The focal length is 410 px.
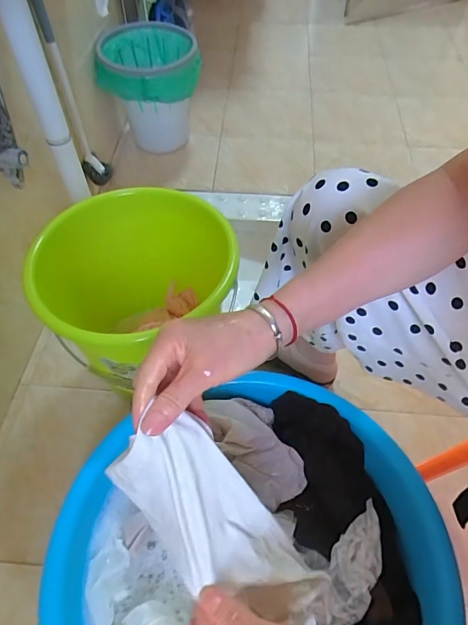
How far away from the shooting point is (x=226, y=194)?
3.814ft

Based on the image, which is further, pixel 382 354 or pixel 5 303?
pixel 5 303

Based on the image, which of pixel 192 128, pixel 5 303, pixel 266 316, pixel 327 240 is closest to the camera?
pixel 266 316

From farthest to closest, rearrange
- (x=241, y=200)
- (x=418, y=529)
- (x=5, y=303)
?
1. (x=241, y=200)
2. (x=5, y=303)
3. (x=418, y=529)

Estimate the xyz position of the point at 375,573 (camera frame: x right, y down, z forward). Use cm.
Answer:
(18.8, 34.7, 54.1)

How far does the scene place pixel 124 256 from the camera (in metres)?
0.775

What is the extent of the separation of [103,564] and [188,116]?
1154 millimetres

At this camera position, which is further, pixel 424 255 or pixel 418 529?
pixel 418 529

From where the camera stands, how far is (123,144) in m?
1.247

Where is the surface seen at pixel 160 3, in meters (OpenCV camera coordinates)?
(-0.214, -0.905, 1.192)

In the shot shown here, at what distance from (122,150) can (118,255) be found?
2.050 ft

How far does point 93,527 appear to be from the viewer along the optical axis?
0.556 meters

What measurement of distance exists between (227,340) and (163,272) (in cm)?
54.3

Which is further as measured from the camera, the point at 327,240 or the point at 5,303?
the point at 5,303

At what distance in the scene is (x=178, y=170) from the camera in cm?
130.6

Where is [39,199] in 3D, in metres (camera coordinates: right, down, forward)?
(-0.412, -0.238, 0.863)

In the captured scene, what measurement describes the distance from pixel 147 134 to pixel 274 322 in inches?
44.69

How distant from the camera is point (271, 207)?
1141 millimetres

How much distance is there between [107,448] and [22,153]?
0.477 m

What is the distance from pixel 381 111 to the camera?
1.389 meters

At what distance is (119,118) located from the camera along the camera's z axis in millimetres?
1186

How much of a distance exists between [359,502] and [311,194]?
445 mm

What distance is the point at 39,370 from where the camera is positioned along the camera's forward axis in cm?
83.6
